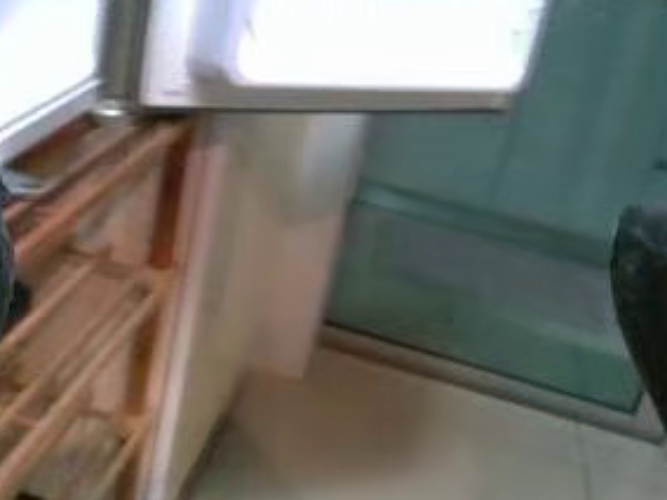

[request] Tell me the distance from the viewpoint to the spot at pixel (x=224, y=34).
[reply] Approximately 777 mm.
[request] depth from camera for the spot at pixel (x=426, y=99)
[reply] Approximately 869 mm.
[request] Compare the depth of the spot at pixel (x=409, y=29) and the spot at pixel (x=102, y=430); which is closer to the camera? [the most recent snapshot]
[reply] The spot at pixel (x=409, y=29).
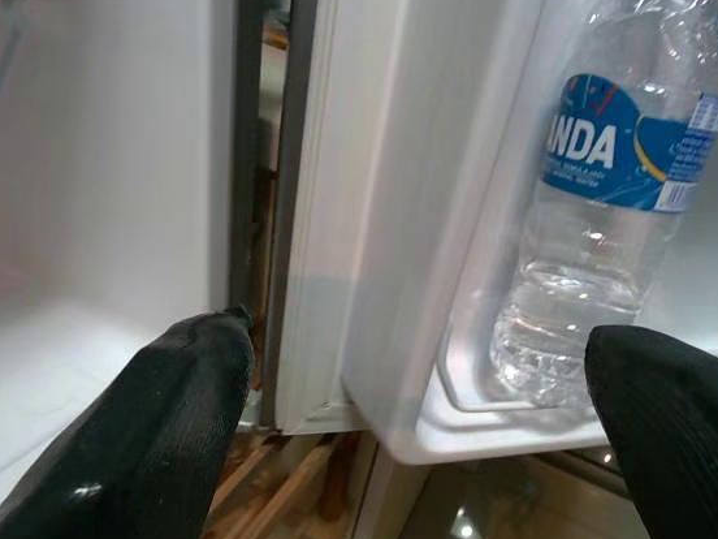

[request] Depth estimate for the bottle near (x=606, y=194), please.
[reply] Approximately 202 mm.
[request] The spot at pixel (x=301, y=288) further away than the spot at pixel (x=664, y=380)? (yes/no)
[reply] Yes.
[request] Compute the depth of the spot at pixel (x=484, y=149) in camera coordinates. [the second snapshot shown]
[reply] Approximately 167 mm.
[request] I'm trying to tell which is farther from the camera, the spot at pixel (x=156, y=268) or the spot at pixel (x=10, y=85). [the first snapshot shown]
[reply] The spot at pixel (x=156, y=268).
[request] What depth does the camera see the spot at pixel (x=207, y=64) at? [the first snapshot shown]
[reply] Approximately 795 mm.
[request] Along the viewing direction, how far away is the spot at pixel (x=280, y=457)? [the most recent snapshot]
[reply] Approximately 312 mm.
